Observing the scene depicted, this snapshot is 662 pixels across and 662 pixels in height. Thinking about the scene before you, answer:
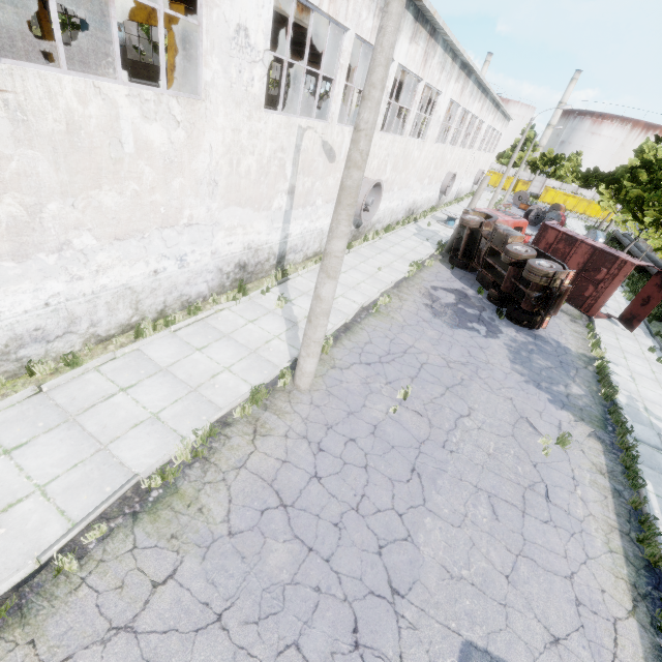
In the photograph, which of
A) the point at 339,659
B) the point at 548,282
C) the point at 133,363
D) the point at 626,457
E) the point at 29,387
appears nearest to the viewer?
the point at 339,659

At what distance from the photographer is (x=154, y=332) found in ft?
29.1

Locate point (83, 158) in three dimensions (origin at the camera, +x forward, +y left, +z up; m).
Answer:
(6.07, 4.55, 3.16)

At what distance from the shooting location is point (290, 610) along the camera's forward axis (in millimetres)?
4742

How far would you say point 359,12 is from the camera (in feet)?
34.7

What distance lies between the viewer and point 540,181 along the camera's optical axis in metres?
65.2

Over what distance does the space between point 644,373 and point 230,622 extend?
16.8 meters

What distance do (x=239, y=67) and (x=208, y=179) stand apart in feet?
8.67

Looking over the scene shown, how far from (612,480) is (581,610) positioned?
3928 millimetres

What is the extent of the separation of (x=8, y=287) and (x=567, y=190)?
81645mm

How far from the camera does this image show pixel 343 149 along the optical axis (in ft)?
44.2

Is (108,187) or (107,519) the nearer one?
(107,519)

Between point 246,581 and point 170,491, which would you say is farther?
point 170,491

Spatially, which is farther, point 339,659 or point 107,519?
point 107,519

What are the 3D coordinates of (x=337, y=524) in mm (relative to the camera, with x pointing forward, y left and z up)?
(5863, -119, -3436)

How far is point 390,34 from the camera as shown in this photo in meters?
4.64

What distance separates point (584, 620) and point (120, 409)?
30.2 ft

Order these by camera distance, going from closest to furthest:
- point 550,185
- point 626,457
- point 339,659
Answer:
point 339,659, point 626,457, point 550,185

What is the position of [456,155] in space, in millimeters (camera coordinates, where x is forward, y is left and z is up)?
(30047, -11408, 15915)

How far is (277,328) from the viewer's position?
10273 mm

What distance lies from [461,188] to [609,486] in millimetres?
38961

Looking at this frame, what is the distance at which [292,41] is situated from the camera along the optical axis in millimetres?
31016

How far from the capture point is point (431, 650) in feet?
15.5
